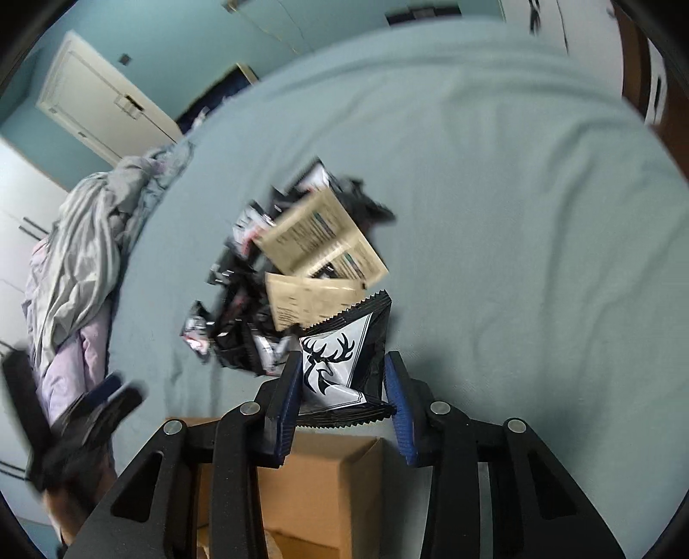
- Is point <202, 160> farther from the camera than point <206, 226>? Reply YES or NO.
- YES.
- How far is point <470, 81> away from point <531, 375>? Tell me briefly.
- Estimated: 39.1 cm.
- I want the one farther from the camera, point <469, 87> or point <326, 100>. Tell me briefly.
- Point <326, 100> lies farther out.
- So which is further, point <531, 375> or point <470, 81>? Tell me briefly.
- Point <470, 81> is farther.
- How far is point <326, 100> located from point <202, 160>? Tell me briefly.
- roughly 36.0 cm
- Could you estimate how far point <473, 256> is from the camera? Tell me briefly.
- Point <473, 256> sits about 20.2 cm away.
